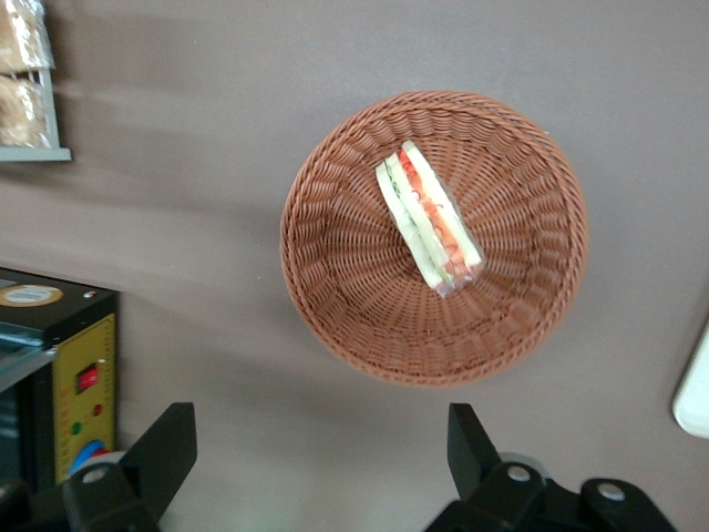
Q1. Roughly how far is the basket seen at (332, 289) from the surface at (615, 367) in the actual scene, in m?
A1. 0.338 metres.

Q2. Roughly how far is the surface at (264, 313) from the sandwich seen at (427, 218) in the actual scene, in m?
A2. 0.246 metres.

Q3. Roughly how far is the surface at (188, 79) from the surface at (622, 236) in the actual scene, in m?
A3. 0.485 metres.

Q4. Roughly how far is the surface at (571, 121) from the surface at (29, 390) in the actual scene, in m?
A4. 0.590 metres.

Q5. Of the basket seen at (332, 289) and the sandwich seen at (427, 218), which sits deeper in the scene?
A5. The basket.

